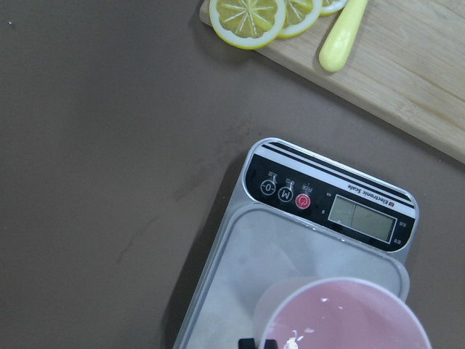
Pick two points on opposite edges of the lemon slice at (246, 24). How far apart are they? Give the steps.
Real size ≈ 5.3 cm
Opposite edges: (212, 24), (282, 24)
Apparent size = 282 - 212 = 70 px
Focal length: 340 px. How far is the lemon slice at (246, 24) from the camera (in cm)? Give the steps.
Depth = focal length * real size / apparent size = 340 * 5.3 / 70 = 25.7 cm
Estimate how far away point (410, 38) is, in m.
0.288
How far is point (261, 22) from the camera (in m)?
0.256
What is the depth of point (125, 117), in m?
0.264
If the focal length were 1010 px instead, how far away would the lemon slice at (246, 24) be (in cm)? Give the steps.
Depth = focal length * real size / apparent size = 1010 * 5.3 / 70 = 76.5 cm
